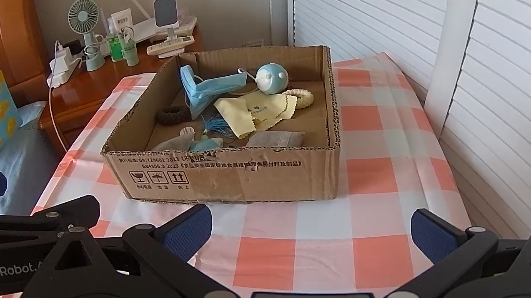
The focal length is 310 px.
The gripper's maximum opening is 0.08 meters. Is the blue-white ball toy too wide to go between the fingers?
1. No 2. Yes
1
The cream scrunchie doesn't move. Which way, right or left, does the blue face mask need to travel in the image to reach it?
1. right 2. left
1
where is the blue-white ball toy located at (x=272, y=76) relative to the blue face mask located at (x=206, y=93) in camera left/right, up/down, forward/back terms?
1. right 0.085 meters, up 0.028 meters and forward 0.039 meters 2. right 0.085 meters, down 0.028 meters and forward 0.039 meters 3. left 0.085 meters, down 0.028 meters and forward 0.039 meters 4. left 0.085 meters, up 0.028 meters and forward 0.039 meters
1
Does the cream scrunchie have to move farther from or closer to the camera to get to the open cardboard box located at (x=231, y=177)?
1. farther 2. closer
2
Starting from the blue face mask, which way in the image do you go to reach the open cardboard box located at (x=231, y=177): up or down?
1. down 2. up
1
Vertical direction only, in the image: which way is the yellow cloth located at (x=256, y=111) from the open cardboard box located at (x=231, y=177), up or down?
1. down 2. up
2
